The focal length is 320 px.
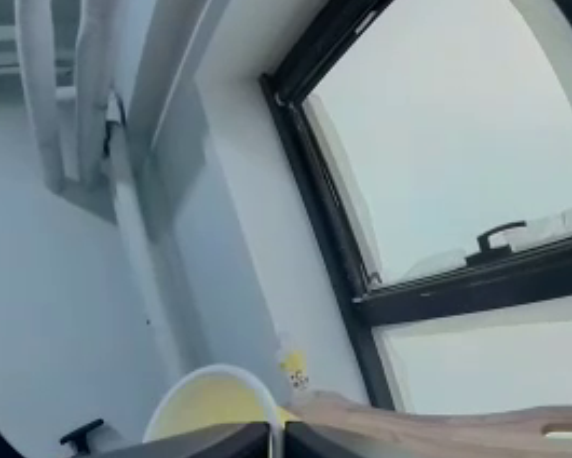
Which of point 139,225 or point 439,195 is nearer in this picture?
point 439,195

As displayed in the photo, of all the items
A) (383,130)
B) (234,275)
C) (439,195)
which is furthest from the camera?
(234,275)

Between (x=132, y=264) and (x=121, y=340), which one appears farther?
(x=121, y=340)

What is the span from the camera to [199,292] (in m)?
1.394

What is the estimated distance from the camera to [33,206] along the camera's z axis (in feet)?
5.062

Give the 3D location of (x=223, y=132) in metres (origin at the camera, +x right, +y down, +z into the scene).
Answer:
(-0.196, -0.306, 1.008)

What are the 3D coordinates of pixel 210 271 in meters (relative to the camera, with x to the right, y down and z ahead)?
(-0.293, 0.161, 1.231)

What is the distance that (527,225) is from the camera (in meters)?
0.636

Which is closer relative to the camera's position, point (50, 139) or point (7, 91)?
point (50, 139)

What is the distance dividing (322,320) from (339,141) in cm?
57.2

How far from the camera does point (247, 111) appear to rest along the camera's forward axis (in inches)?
42.82

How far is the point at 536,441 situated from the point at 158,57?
4.954ft

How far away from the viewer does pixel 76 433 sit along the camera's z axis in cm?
123.8

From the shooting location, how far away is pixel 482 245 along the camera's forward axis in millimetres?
724

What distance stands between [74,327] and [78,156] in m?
0.891

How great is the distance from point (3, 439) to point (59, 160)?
1.408m

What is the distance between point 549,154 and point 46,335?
2053mm

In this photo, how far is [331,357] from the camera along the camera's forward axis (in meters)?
0.933

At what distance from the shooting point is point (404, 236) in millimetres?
914

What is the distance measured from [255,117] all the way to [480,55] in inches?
27.84

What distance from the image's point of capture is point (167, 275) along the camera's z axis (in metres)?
1.526

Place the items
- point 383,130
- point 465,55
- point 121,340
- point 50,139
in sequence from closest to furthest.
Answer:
1. point 465,55
2. point 383,130
3. point 50,139
4. point 121,340

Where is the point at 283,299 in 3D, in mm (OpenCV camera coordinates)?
(-6, 202, 920)
